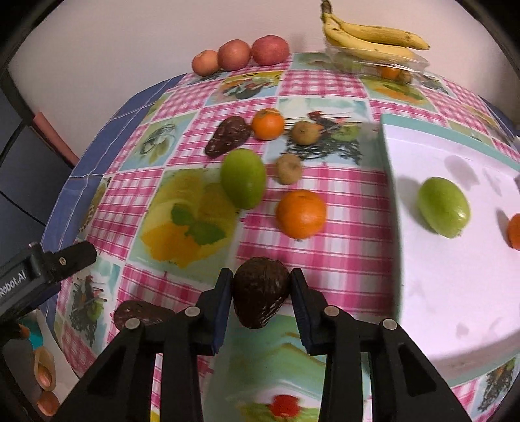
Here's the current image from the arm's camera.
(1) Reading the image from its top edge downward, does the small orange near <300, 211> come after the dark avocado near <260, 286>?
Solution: No.
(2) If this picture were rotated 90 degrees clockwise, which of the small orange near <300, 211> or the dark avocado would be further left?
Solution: The dark avocado.
